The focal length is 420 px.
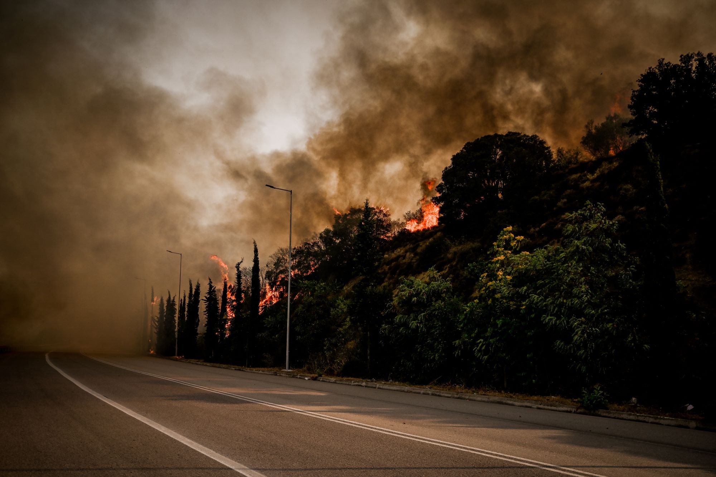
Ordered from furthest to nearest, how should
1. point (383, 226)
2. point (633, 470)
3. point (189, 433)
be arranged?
point (383, 226) > point (189, 433) > point (633, 470)

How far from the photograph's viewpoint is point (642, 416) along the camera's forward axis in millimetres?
9836

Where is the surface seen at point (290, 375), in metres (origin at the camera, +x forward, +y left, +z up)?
(22.69, 3.61, -7.34)

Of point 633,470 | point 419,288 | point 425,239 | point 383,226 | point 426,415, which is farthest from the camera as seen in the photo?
point 383,226

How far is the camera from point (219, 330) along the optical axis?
175ft

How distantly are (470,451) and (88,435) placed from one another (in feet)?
19.1

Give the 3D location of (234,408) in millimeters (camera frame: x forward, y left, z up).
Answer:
(9523, 2771, -3821)

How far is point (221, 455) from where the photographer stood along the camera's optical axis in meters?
5.50

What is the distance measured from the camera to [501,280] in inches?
577

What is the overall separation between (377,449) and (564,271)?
9.60 metres

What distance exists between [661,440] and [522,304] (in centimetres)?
630

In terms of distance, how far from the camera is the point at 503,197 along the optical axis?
40.8m

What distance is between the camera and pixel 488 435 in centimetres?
736

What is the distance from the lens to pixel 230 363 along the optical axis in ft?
146

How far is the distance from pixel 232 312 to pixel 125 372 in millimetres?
37671

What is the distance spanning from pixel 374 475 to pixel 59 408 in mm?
7892

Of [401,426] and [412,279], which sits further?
[412,279]

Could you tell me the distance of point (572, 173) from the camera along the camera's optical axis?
41.5 metres

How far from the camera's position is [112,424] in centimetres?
742

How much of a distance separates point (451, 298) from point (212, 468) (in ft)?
44.9

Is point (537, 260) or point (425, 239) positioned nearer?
point (537, 260)

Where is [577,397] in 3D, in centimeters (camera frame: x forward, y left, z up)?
(1271, -658, -478)

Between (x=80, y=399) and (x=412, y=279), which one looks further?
(x=412, y=279)
